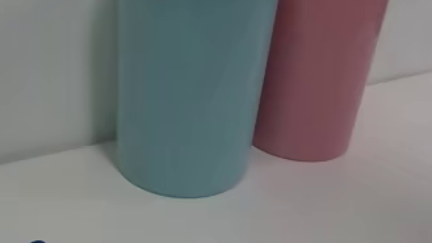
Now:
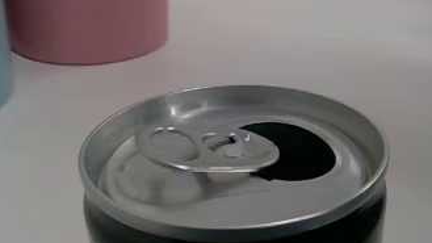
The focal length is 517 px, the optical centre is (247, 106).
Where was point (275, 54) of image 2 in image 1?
[426, 180]
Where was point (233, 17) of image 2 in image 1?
[397, 136]
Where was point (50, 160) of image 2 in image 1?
[271, 231]
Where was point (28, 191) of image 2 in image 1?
out of view
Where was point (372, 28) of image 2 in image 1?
out of view
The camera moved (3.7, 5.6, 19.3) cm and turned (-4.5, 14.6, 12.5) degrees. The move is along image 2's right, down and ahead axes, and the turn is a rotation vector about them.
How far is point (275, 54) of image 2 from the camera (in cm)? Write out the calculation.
In image 1: (426, 180)
Lens distortion: small
Without the rotation = (426, 180) rotated by (4.5, -14.6, -12.5) degrees = (295, 112)
Parallax in y = 112 - 54 = 58 px
Pixels from centre = 112 - 106 = 6 px
Depth = (focal length · move down - pixels from centre · move ahead) / parallax = (517 · 5.6 - 6 · 19.3) / 58 = (2895.2 - 115.8) / 58 = 2779.4 / 58 = 47.9 cm
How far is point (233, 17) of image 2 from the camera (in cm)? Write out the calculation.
In image 1: (397, 136)
Lens distortion: small
Without the rotation = (397, 136) rotated by (4.5, -14.6, -12.5) degrees = (261, 77)
Parallax in y = 77 - 17 = 60 px
Pixels from centre = 77 - 106 = -29 px
Depth = (focal length · move down - pixels from centre · move ahead) / parallax = (517 · 5.6 - (-29) · 19.3) / 60 = (2895.2 - (-559.7)) / 60 = 3454.9 / 60 = 57.6 cm
